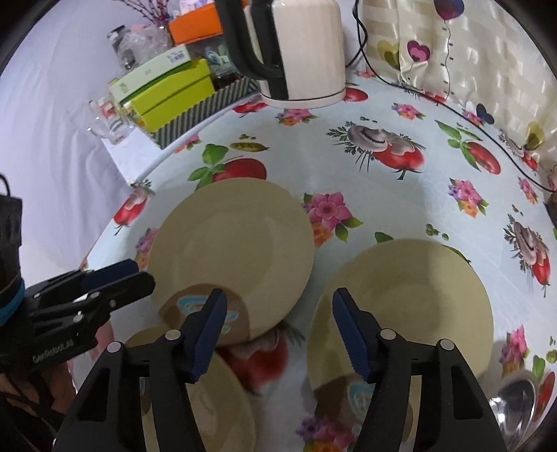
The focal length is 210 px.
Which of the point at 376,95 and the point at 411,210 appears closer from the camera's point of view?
the point at 411,210

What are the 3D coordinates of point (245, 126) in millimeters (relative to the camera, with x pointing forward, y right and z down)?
(276, -46, -158)

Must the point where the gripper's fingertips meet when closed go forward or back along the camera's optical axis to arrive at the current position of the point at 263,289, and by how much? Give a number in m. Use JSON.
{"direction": "forward", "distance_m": 0.021}

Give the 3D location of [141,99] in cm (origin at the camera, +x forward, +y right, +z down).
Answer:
(24.8, -22.6, -22.8)

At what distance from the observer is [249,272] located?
162 mm

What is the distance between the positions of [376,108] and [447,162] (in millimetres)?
137

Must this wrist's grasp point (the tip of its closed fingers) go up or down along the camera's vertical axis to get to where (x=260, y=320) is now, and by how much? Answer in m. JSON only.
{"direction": "down", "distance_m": 0.019}

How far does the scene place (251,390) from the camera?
12.5 centimetres

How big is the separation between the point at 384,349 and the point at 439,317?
9.3 centimetres

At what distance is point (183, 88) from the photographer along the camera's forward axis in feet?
0.93

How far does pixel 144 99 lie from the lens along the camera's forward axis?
0.25 metres

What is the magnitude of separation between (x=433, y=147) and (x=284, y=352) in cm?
28.2

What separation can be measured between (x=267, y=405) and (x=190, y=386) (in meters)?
0.06

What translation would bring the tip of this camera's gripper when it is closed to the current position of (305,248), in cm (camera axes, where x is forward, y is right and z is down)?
(2.4, 1.8, -2.8)

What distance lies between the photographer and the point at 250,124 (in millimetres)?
277

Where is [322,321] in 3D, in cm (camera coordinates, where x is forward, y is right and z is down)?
(12.6, 2.8, 5.3)

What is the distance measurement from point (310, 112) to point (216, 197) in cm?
19.1

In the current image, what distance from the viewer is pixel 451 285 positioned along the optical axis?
0.391 feet

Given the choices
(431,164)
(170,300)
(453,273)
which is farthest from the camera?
(431,164)

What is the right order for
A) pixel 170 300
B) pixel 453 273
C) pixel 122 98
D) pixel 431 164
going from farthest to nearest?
1. pixel 122 98
2. pixel 431 164
3. pixel 170 300
4. pixel 453 273

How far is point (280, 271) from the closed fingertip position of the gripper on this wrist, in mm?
26

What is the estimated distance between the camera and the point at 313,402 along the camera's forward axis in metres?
0.11

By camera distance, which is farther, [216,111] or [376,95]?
[216,111]

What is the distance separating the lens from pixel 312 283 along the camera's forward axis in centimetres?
15.7

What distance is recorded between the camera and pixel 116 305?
0.11m

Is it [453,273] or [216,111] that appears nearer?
[453,273]

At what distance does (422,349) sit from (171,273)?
0.19m
